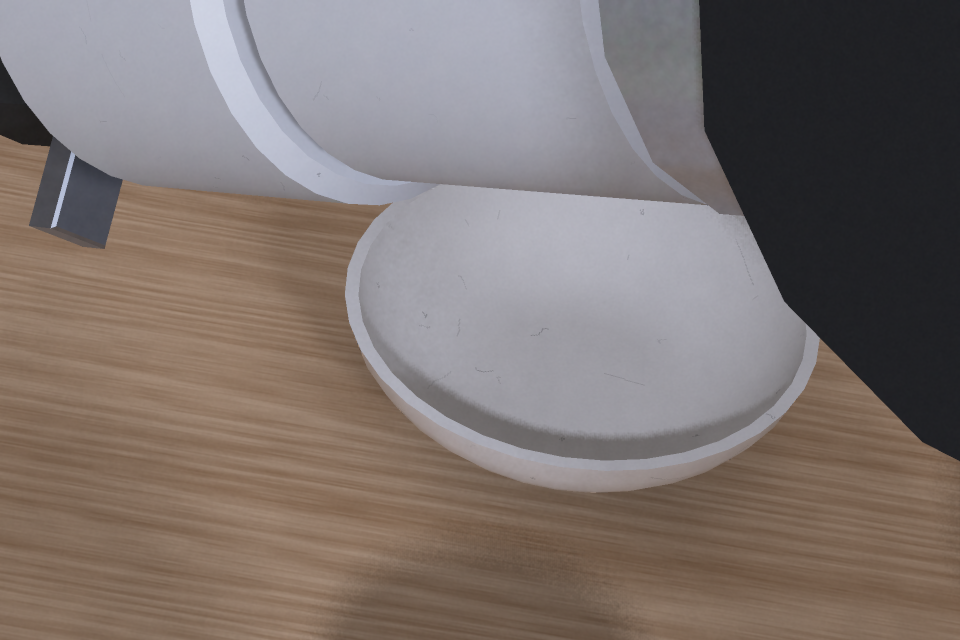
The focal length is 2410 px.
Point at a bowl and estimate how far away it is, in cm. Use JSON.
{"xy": [576, 333], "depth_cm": 56.4}
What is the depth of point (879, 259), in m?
0.251
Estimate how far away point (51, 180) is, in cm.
36.4
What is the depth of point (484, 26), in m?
0.291
